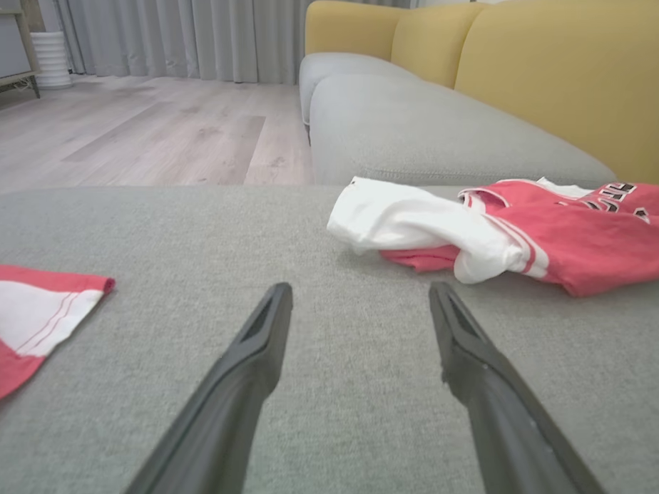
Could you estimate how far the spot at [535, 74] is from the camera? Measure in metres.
0.958 metres.
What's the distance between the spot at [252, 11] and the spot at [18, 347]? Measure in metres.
3.577 metres.
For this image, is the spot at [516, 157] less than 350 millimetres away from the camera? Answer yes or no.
No.
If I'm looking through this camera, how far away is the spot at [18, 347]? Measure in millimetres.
173 millimetres.
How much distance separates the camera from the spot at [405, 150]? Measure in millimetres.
599 millimetres.
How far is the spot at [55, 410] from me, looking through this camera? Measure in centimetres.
15.1 centimetres.
